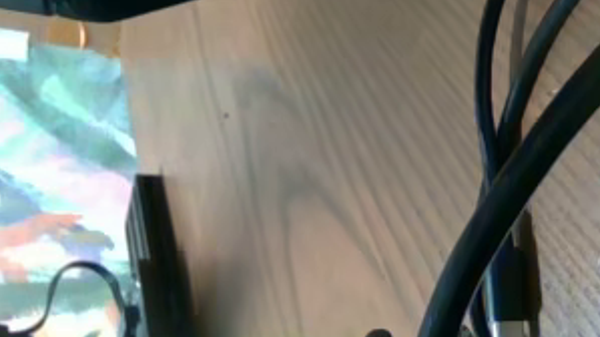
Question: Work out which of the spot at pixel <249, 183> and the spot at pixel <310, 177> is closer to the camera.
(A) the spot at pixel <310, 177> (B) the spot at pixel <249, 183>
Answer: A

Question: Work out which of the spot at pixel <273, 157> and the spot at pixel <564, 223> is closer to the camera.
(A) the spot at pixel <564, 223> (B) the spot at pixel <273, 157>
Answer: A

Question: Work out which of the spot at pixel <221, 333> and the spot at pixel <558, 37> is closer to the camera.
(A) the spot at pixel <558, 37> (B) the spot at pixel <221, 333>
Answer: A

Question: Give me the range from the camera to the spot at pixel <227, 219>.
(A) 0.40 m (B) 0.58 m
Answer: A

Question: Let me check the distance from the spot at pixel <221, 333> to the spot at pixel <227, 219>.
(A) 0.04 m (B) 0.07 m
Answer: B

